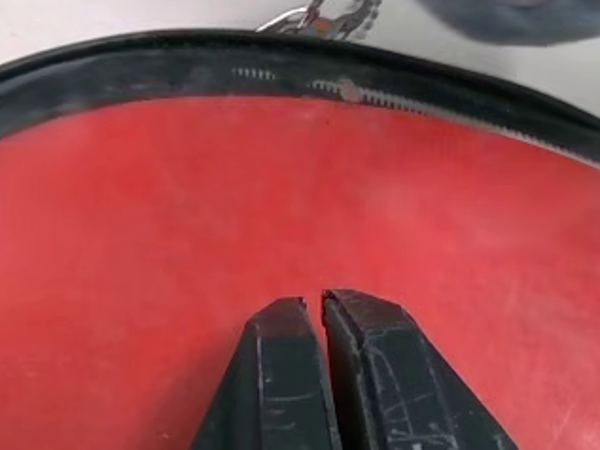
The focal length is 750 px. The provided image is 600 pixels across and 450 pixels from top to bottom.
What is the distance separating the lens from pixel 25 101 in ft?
0.50

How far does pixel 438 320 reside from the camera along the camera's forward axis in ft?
0.40

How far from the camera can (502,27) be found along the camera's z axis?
154 mm

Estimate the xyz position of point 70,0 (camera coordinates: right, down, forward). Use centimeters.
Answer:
(-6.7, -6.5, 21.2)

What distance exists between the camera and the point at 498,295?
4.93 inches

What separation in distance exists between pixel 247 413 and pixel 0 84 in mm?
109

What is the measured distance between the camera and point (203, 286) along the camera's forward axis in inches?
4.72

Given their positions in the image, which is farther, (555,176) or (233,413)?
(555,176)

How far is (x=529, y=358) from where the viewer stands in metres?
0.12

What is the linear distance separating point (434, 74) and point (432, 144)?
0.02m

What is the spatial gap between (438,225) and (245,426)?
0.245ft

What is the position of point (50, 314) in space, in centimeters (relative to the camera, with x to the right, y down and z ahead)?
(-3.9, 1.4, 11.2)

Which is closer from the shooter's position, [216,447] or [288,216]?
[216,447]

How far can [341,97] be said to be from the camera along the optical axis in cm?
15.5

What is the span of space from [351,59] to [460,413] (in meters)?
0.11

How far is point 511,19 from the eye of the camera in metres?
0.15

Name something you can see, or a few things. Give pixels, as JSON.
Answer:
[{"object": "short chain", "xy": [330, 10]}]
